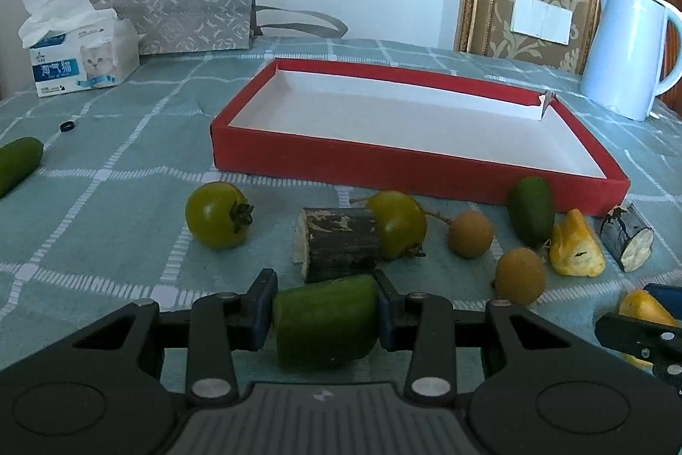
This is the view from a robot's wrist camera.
If the green tomato at 218,210 were used as a stand-in for the size of the tissue box at 101,54, would that overestimate or underestimate the size of the tissue box at 101,54? Underestimate
If a gripper carried one of them right in front of its camera, which would leave more of the scene visible, the tissue box at 101,54 or the green tomato at 218,210? The green tomato
Someone directly behind the camera, looking where it looks, wants to face the green tomato at 218,210. Should they turn left or right? Left
If I pad the canvas so the green tomato at 218,210 ends up centred, which side needs no padding, left or right? Right
